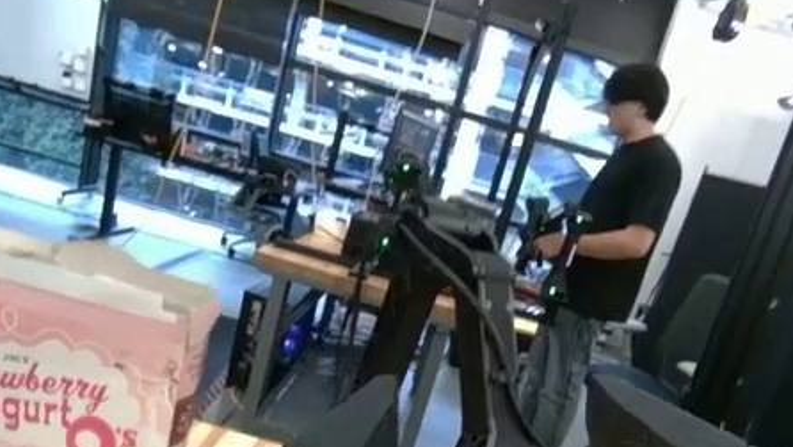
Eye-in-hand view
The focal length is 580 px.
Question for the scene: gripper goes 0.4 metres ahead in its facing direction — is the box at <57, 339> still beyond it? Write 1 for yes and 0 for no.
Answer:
0
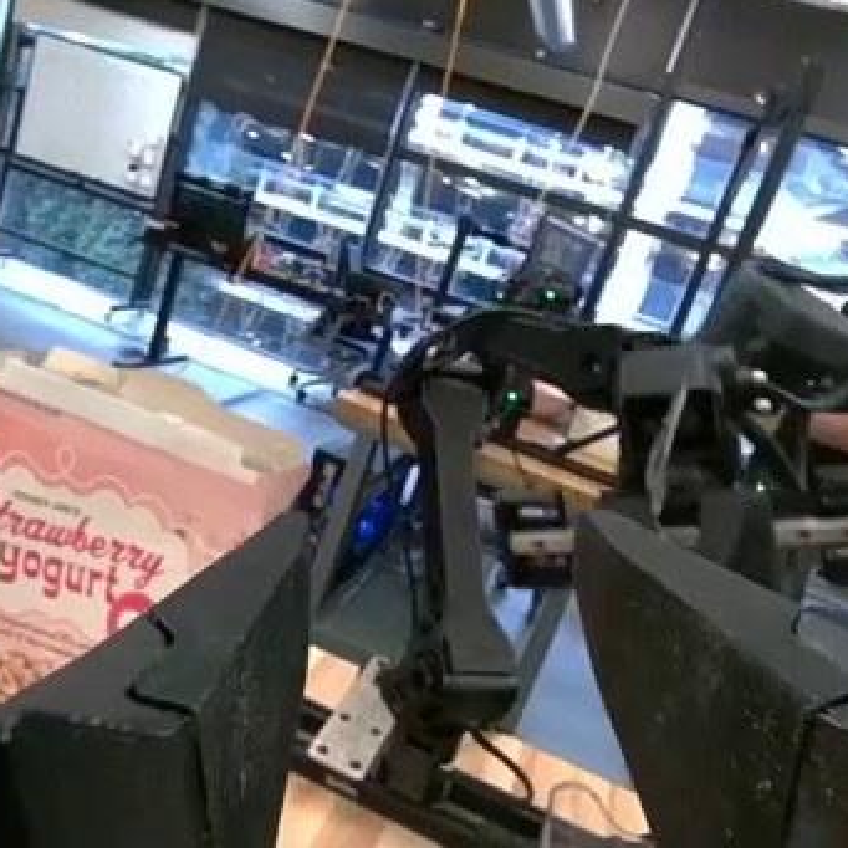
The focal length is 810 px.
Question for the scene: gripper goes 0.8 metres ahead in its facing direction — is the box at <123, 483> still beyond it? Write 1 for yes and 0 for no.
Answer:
0
